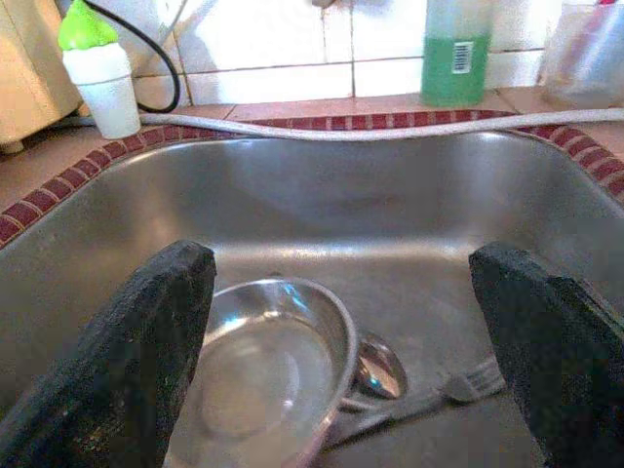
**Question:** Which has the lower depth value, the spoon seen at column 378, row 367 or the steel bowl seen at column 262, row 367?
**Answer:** the steel bowl

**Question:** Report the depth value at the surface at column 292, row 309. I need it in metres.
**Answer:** 0.287 m

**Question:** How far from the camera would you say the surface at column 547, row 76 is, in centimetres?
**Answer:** 36.6 cm

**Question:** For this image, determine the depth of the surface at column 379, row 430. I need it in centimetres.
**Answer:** 28.4 cm

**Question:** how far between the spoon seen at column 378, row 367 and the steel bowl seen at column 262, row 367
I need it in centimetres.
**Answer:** 10.5 cm

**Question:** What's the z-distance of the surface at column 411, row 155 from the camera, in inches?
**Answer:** 14.2 in

